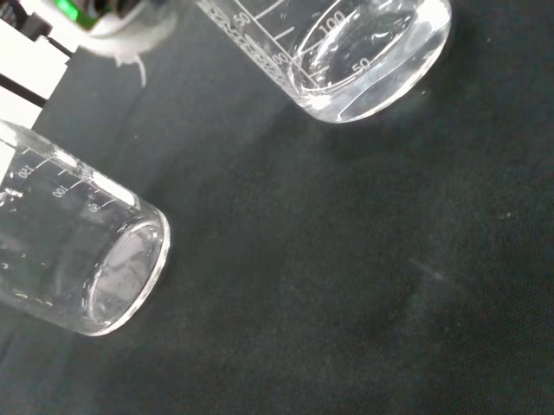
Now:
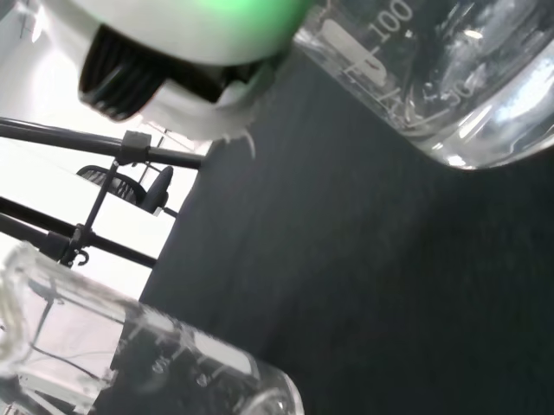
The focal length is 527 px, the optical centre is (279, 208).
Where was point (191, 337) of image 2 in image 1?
[91, 174]
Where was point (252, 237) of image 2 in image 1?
[145, 95]
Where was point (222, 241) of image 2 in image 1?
[116, 93]
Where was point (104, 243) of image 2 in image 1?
out of view
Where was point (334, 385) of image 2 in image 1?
[196, 222]
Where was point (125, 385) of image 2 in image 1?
[33, 201]
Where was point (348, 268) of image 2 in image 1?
[222, 138]
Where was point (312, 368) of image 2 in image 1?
[182, 210]
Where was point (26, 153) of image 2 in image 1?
out of view
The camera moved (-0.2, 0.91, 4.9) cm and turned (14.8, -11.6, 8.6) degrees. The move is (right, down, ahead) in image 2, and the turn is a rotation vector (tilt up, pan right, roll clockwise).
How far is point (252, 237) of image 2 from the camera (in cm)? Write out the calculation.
Match in image 1: (145, 95)
Lens distortion: small
Without the rotation = (145, 95) rotated by (-14.8, 11.6, -8.6) degrees = (251, 246)
Shift in y = 246 - 237 = 9 px, too small to triangulate
Depth by eye ≈ 30.7 cm
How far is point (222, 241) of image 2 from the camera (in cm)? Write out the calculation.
Match in image 1: (116, 93)
Lens distortion: small
Without the rotation = (116, 93) rotated by (-14.8, 11.6, -8.6) degrees = (225, 249)
Shift in y = 249 - 241 = 8 px, too small to triangulate
Depth by eye ≈ 36.2 cm
